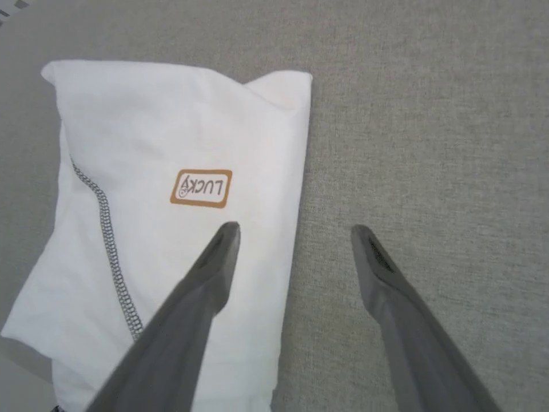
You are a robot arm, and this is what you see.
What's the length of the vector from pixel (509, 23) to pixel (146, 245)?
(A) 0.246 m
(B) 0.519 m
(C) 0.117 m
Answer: (A) 0.246 m
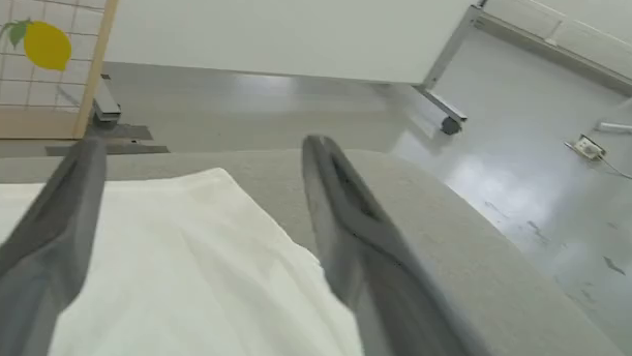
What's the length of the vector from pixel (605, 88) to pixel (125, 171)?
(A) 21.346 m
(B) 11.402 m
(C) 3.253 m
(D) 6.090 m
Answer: (C) 3.253 m
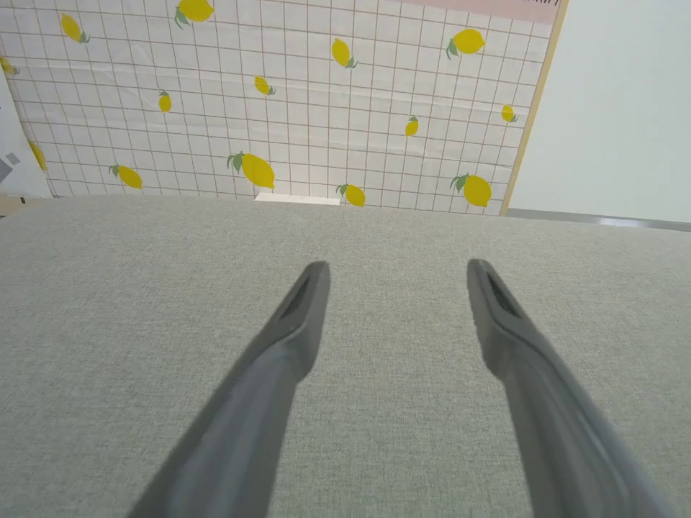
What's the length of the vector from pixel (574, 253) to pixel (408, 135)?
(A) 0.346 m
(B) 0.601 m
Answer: (B) 0.601 m
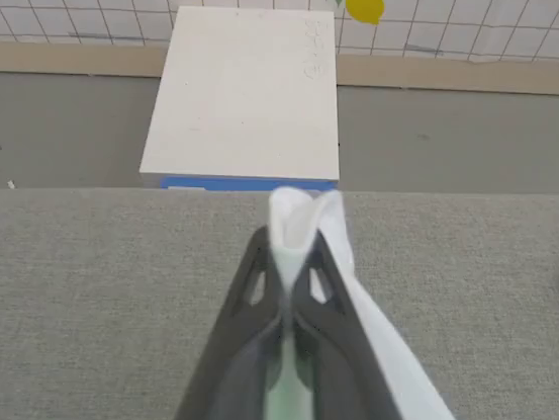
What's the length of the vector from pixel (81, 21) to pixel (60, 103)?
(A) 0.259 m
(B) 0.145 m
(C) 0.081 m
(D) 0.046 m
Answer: (B) 0.145 m
